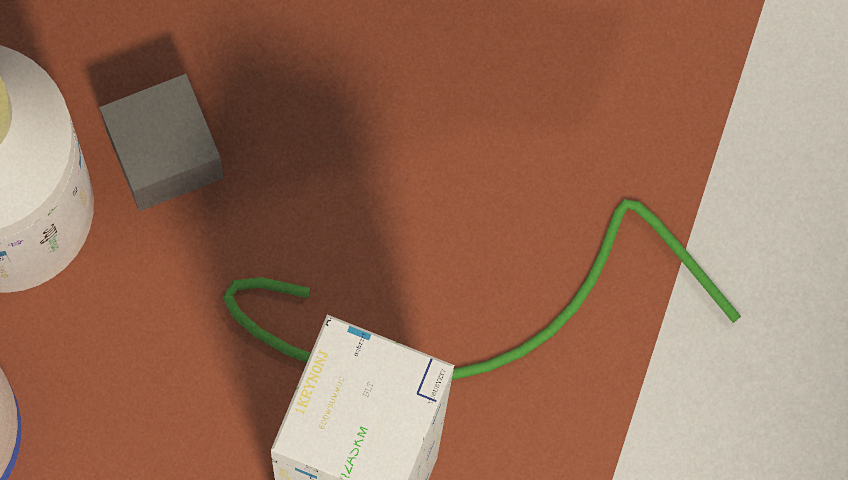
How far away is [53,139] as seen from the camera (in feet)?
3.420

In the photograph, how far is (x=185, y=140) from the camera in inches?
44.01

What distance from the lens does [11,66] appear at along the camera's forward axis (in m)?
1.043

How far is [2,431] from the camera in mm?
1074

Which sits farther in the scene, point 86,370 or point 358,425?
point 86,370

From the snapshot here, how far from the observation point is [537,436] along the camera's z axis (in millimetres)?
1131

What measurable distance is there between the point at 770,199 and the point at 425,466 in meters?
0.179

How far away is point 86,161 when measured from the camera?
1147 millimetres

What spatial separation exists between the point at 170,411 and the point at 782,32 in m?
0.248

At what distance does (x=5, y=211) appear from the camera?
104.0 cm

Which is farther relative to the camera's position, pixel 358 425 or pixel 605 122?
pixel 605 122

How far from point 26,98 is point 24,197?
3.1 cm

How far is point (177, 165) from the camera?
3.661ft

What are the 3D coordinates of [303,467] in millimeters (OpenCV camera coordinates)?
(-34, 64, 952)

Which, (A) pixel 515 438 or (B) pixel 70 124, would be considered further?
(A) pixel 515 438

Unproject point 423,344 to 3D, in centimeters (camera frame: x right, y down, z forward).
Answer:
(0.0, 3.5, 113.7)

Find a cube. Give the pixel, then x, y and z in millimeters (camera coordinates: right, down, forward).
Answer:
[162,142], at (-87, -32, 1117)

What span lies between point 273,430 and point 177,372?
3.8cm
